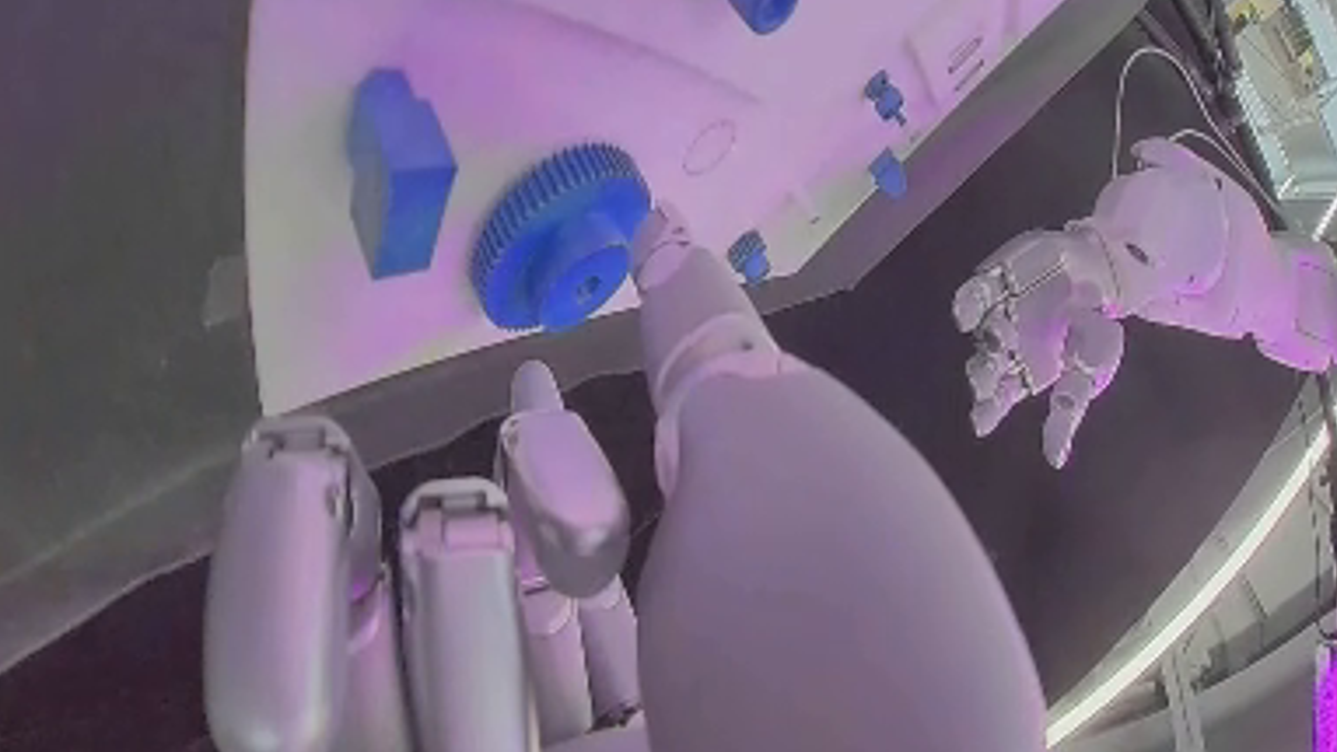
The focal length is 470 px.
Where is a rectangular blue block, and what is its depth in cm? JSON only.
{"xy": [393, 169], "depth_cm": 6.0}
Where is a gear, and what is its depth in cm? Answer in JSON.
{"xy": [565, 236], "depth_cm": 12.3}
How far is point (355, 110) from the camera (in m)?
0.07
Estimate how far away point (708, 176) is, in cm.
17.5
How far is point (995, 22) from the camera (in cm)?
17.9
